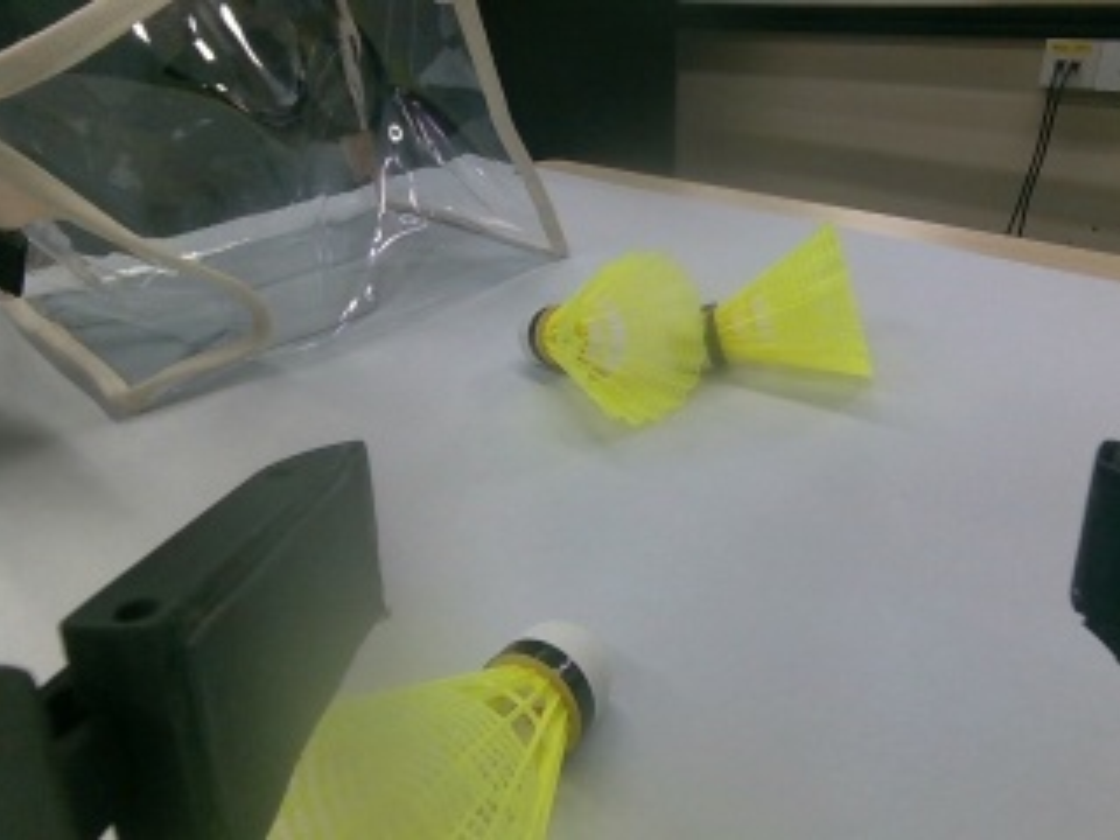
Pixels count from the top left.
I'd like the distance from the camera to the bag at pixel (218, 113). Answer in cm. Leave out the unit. 31.2
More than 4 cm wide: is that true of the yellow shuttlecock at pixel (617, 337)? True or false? true
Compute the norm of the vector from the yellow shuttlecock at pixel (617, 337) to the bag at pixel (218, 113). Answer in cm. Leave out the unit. 19.1
